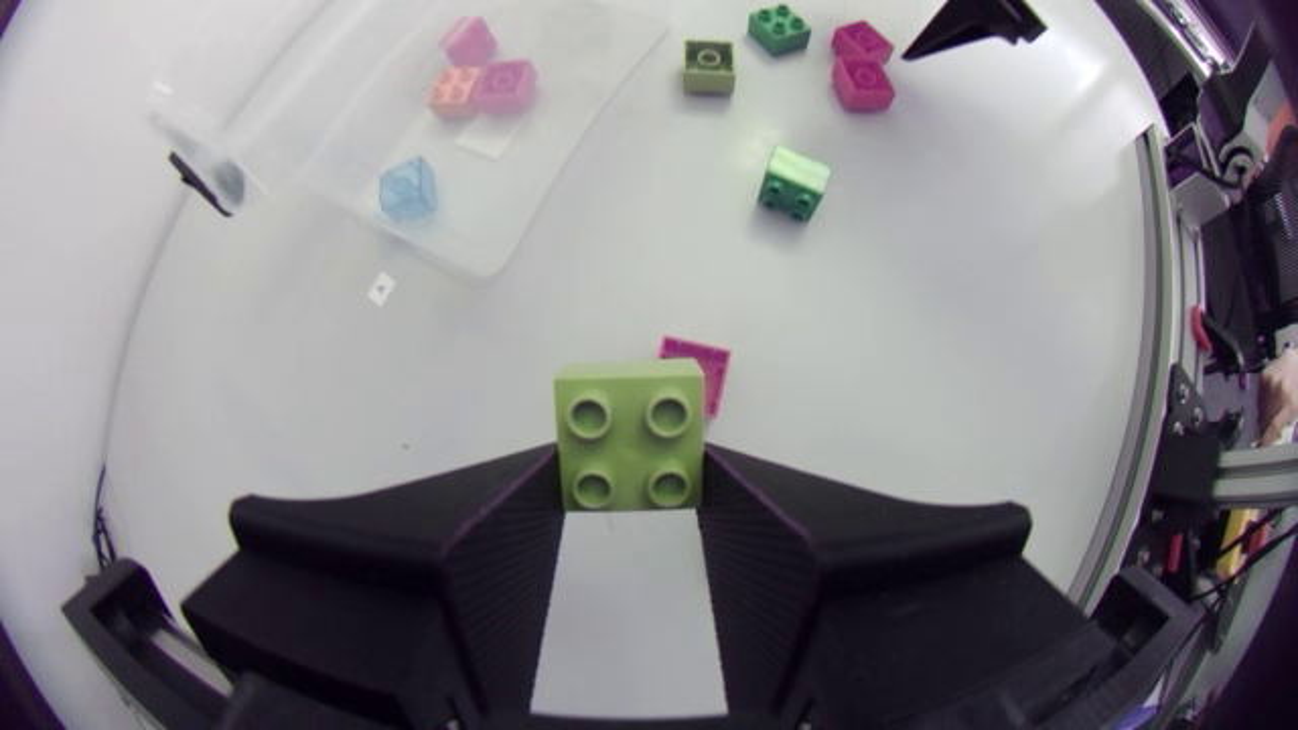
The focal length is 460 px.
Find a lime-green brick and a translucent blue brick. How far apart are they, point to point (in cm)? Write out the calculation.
Lime-green brick: pixel (629, 404), depth ≈ 9.5 cm
Translucent blue brick: pixel (408, 195), depth ≈ 24.2 cm
Difference across the image ≈ 16.2 cm
Depth difference = 24.2 − 9.5 = 14.7 cm
Distance = √(difference across the image² + depth difference²) = √(16.2² + 14.7²) = 21.9 cm
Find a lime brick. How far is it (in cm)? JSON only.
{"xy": [710, 53], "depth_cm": 24.3}
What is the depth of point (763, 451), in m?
0.21
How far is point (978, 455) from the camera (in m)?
0.20
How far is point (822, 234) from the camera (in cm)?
23.2
